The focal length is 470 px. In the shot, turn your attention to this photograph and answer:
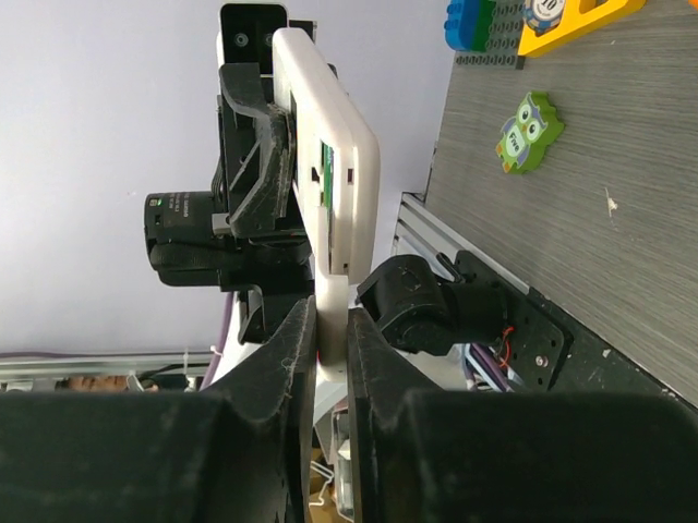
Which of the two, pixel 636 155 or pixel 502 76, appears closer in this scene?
pixel 636 155

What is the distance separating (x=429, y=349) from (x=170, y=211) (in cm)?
26.1

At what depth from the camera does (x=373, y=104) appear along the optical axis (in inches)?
26.91

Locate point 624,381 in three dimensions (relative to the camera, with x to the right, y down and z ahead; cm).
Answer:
(20.4, 8.9, 35.0)

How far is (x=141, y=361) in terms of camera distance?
0.73 meters

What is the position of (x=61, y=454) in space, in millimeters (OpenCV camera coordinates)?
(-19, 13, 31)

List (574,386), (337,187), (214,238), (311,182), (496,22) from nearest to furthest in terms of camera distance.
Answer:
(337,187) → (311,182) → (214,238) → (574,386) → (496,22)

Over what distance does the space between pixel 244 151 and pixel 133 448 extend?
228mm

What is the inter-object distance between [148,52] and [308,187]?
0.55 meters

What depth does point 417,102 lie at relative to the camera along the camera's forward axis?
699 mm

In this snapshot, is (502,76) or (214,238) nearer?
(214,238)

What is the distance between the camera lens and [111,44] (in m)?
0.57

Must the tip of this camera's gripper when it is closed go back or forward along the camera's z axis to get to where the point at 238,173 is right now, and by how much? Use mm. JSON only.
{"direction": "forward", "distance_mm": 81}

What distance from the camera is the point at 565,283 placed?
1.352ft

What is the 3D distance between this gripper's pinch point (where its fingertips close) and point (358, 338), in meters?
0.04

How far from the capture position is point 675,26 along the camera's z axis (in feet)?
1.05

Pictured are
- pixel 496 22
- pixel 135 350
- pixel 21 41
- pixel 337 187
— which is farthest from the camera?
pixel 135 350

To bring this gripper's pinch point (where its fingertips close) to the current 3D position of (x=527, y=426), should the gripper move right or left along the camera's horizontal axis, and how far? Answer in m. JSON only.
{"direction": "right", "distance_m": 0.018}

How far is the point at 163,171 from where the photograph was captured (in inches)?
25.62

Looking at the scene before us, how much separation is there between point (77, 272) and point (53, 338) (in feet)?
0.39

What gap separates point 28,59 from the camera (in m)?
0.56

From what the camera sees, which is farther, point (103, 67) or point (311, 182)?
point (103, 67)

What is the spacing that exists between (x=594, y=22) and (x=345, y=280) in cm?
36.7

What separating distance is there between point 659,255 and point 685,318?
4.6cm

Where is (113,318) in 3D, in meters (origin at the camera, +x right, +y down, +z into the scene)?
(-0.364, 0.088, 0.720)

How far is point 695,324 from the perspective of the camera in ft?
0.99

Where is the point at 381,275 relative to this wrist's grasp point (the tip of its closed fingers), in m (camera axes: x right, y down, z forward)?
(0.036, -0.004, 0.303)
